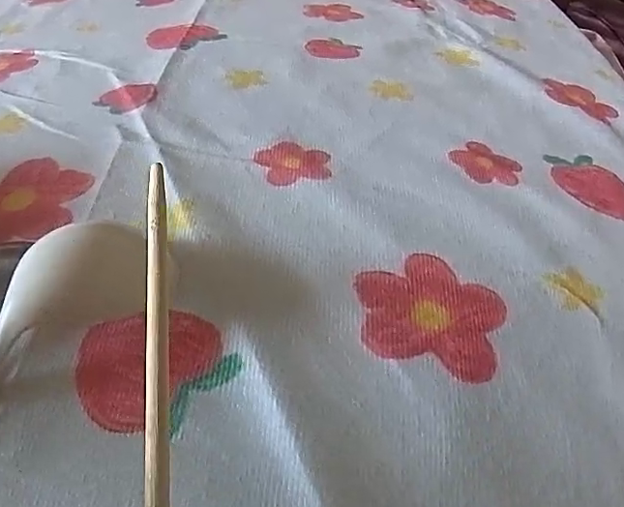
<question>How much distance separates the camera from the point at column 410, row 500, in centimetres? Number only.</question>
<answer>15.3</answer>
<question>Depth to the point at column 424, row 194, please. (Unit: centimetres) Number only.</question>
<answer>25.8</answer>
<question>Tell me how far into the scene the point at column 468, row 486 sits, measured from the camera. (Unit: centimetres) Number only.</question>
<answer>15.8</answer>
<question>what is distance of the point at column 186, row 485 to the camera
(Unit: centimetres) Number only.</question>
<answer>15.0</answer>
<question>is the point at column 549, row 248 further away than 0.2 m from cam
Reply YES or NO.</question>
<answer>YES</answer>
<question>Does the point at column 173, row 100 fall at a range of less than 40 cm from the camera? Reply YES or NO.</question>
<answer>YES</answer>
